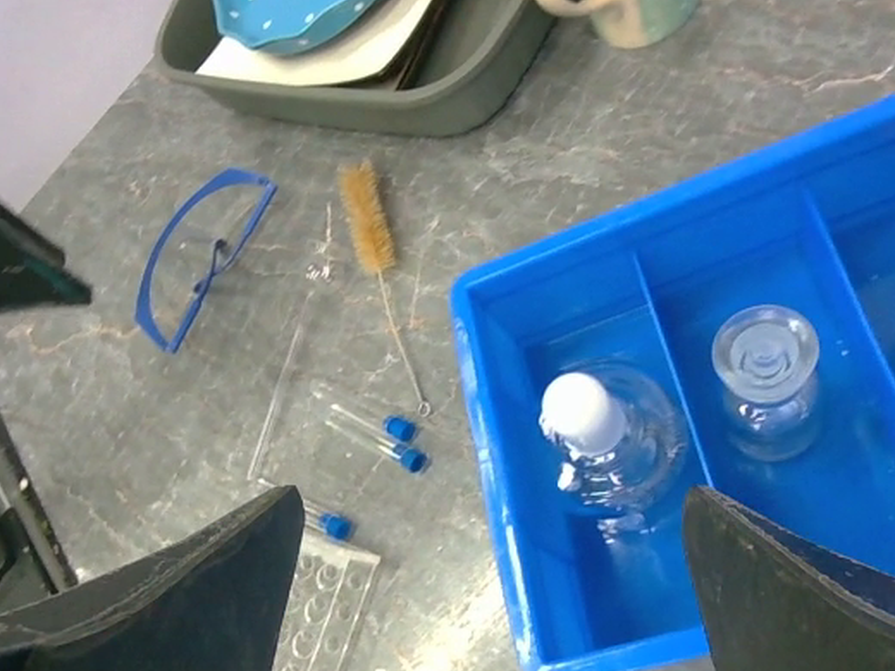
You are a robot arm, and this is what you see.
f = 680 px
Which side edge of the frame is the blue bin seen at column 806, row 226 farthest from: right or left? left
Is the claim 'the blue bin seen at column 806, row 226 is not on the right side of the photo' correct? no
